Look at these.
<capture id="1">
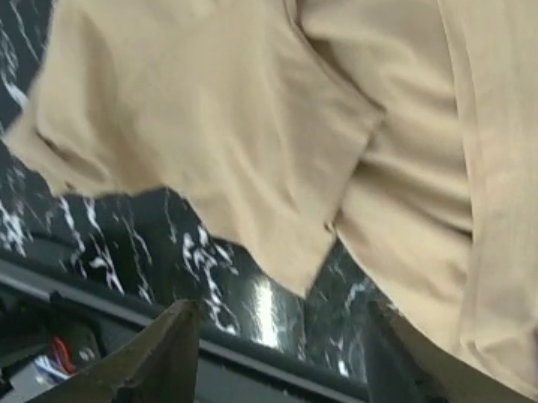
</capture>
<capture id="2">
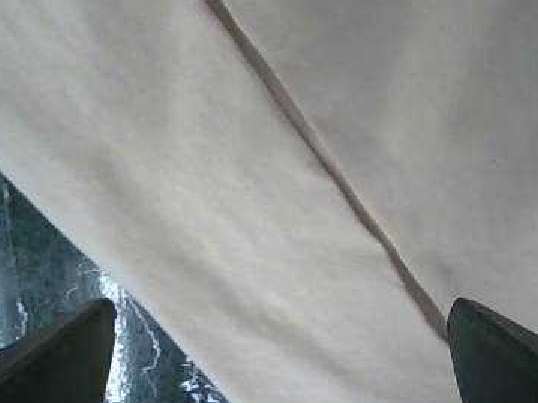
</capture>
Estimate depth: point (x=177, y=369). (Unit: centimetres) I'd say 26.2 centimeters.
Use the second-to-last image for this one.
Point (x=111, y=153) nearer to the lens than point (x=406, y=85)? no
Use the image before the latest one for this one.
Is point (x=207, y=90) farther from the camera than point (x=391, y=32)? yes
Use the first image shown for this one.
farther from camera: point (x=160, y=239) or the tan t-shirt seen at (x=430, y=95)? I'd go with point (x=160, y=239).
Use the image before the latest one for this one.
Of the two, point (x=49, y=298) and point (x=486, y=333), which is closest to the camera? Point (x=486, y=333) is nearer.
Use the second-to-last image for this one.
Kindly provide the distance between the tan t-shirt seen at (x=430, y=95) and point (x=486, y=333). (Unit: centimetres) roughly 12.6 centimeters
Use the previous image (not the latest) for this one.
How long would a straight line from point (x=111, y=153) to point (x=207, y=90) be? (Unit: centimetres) Best guess: 9.0 centimeters.
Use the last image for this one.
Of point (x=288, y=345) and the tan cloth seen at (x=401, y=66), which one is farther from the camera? It's point (x=288, y=345).
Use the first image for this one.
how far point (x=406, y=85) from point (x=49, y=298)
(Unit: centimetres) It's about 45.7 centimeters.
